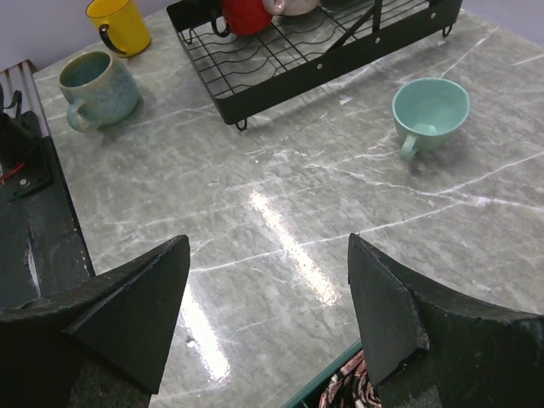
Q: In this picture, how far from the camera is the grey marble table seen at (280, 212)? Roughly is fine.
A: About 420 millimeters from the camera.
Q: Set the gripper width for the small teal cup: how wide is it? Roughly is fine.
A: I'd put it at 87 millimeters.
